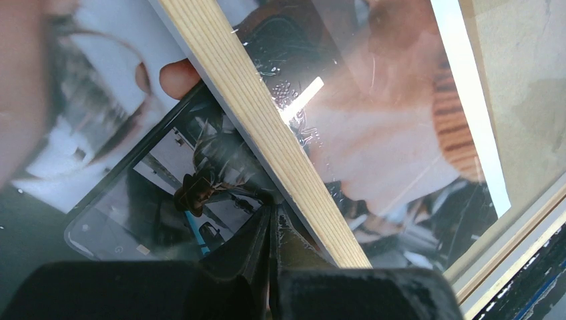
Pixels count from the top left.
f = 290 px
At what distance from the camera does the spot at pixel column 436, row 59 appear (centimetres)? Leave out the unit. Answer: 16.5
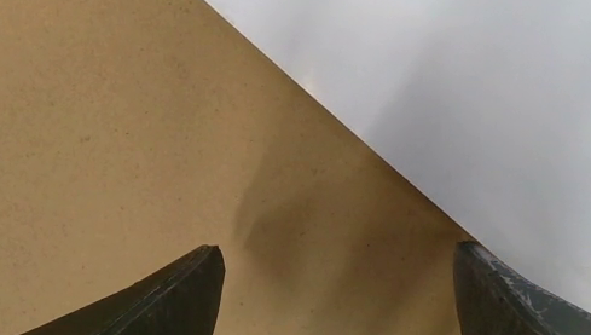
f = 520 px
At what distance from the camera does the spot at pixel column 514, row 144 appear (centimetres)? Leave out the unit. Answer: 14.0
